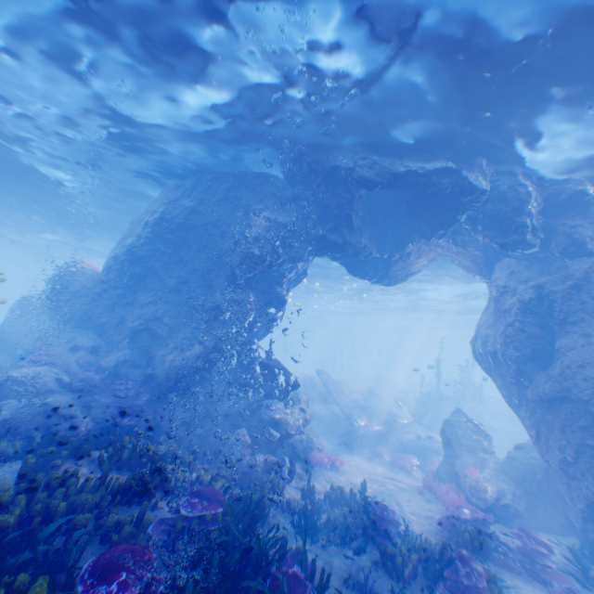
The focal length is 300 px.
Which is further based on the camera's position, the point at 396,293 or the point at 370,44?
the point at 396,293

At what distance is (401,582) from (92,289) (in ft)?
55.3

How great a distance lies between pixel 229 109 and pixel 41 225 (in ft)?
83.5

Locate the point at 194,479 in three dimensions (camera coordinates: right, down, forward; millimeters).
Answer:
(-2787, 4956, 8070)

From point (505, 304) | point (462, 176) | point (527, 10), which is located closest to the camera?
point (527, 10)

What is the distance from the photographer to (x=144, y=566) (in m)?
3.79

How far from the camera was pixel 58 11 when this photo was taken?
7.38 metres

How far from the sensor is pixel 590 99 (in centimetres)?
774

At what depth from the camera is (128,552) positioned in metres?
3.85

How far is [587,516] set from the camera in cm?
936

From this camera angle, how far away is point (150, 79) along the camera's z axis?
29.5ft

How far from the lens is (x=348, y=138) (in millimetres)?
10328

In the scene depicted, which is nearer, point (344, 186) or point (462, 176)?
point (462, 176)

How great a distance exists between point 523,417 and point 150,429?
558 inches

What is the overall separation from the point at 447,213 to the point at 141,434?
13.8 metres

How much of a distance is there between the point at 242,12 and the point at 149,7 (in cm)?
224

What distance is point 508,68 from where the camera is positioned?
23.7 feet

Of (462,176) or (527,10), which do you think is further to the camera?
(462,176)

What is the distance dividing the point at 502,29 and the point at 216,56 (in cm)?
682

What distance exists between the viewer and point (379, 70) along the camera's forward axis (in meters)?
7.73

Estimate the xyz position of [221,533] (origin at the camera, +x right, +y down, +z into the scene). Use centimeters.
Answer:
(-147, 460, 578)

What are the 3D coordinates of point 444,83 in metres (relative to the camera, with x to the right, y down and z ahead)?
(3.88, -5.65, 7.84)

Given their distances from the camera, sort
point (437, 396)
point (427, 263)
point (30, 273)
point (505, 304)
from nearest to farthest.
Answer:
point (505, 304) → point (427, 263) → point (437, 396) → point (30, 273)
